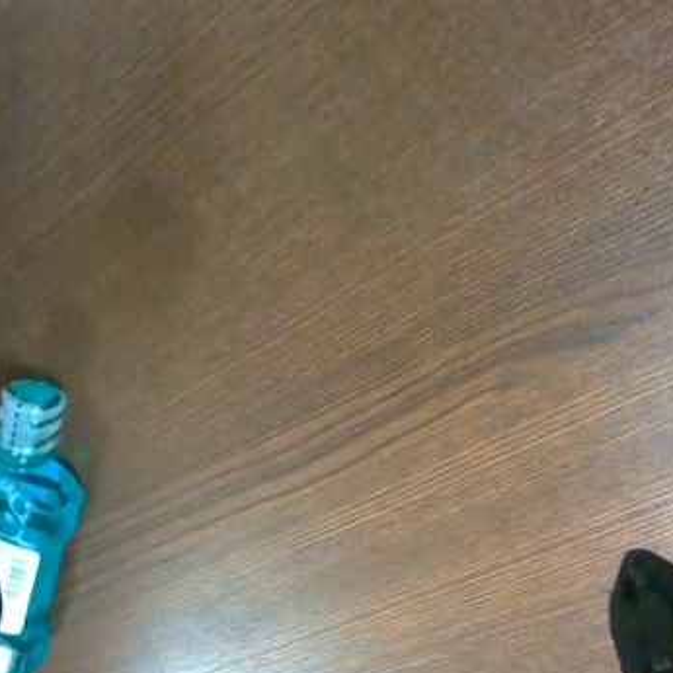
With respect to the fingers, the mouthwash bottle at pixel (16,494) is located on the left.
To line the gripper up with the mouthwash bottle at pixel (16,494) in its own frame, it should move 15 cm to the left and 13 cm down.
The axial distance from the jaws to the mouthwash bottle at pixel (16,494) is 19 cm.
